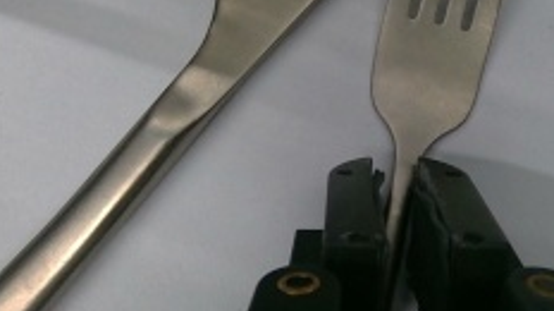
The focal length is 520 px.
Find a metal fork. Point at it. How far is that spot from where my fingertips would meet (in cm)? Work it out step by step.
Where the fingertips would meet: at (381, 202), depth ≈ 11.2 cm
Metal fork: at (435, 39), depth ≈ 11.0 cm
Ahead = object depth - fingertip depth = 11.0 - 11.2 = -0.2 cm
Right of the fingertips ≈ 1.1 cm
Down from the fingertips ≈ -3.5 cm
Distance = √(ahead² + right² + down²) = √((-0.2)² + 1.1² + (-3.5)²) = 3.7 cm
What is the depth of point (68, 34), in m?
0.116
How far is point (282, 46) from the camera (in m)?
0.113
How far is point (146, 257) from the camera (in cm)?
11.2
